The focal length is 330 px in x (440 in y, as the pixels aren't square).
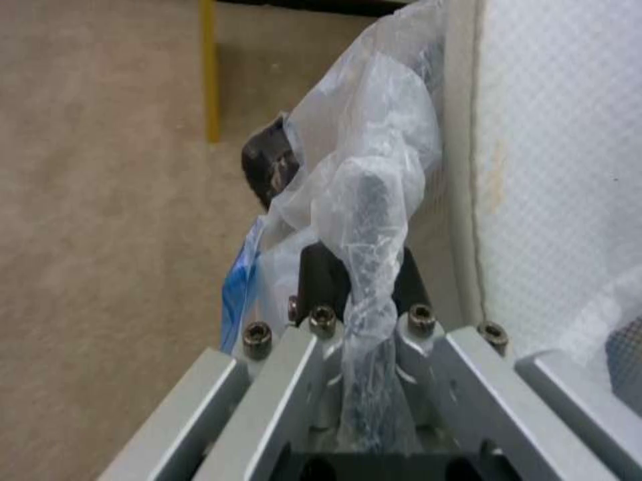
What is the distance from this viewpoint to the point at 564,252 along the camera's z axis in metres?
0.113

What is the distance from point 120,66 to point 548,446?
99.8cm

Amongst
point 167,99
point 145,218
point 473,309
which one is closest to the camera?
point 473,309

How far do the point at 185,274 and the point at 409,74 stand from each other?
0.461m

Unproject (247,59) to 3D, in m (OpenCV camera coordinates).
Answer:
(-0.208, -0.385, 0.937)

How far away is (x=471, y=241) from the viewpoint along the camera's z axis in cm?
11.0

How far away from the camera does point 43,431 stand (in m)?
0.360

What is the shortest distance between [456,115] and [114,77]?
90.7 cm

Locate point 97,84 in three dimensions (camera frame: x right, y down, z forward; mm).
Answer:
(-520, -270, 759)

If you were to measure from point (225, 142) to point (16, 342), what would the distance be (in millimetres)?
429

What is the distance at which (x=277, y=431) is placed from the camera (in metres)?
0.069

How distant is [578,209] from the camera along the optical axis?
111mm

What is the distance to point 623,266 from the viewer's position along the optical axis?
0.118 m

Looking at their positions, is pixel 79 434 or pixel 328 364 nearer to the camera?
pixel 328 364

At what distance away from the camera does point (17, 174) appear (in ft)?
1.881

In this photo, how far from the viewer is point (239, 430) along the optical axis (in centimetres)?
6.6

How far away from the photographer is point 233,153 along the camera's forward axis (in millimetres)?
687

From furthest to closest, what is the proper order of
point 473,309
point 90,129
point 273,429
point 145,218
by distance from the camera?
point 90,129, point 145,218, point 473,309, point 273,429

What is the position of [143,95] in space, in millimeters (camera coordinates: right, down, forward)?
(-413, -251, 761)

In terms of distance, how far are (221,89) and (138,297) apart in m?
0.494

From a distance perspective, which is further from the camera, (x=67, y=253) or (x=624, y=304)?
(x=67, y=253)

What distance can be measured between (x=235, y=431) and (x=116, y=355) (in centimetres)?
43.6

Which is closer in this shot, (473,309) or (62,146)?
(473,309)
